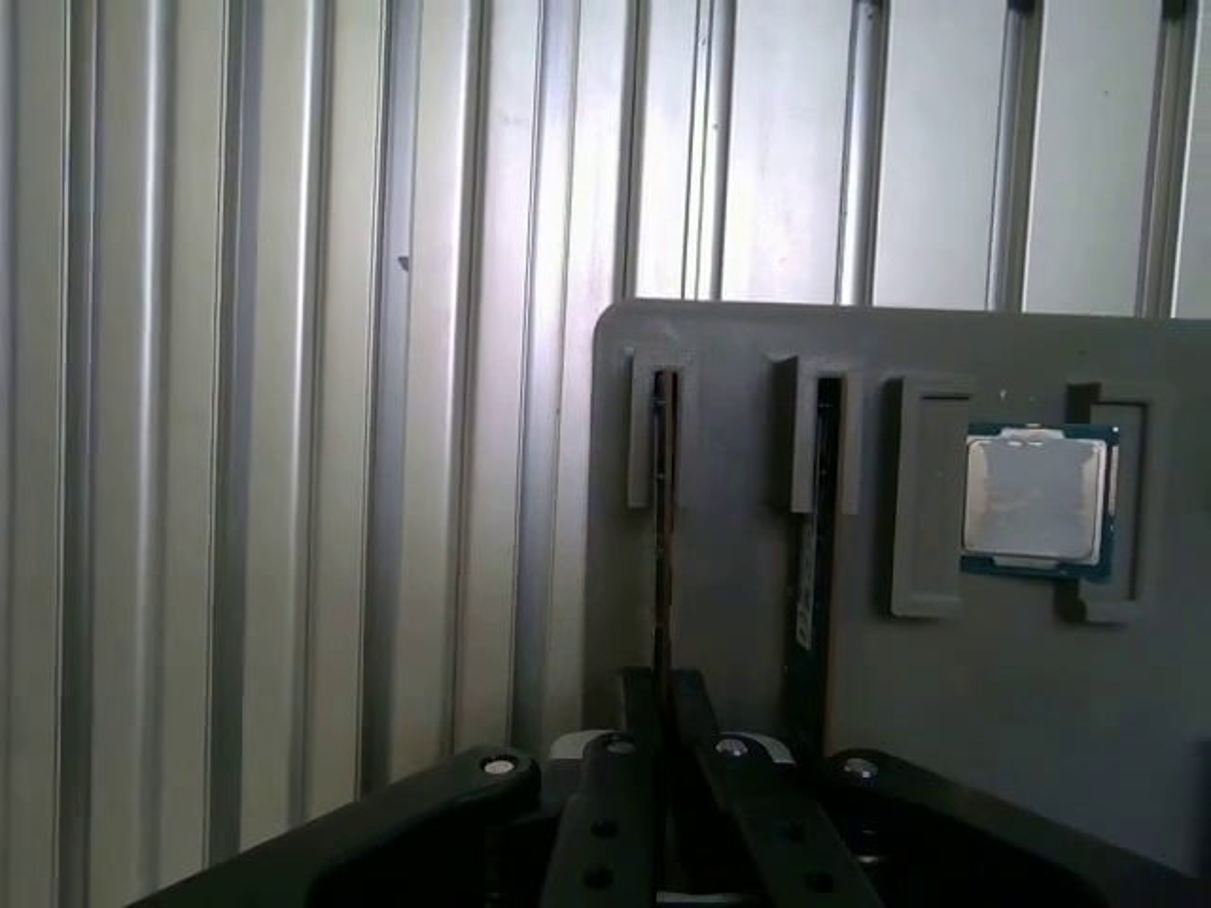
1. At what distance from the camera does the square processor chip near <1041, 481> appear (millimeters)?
177
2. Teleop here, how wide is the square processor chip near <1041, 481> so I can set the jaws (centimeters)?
3.3
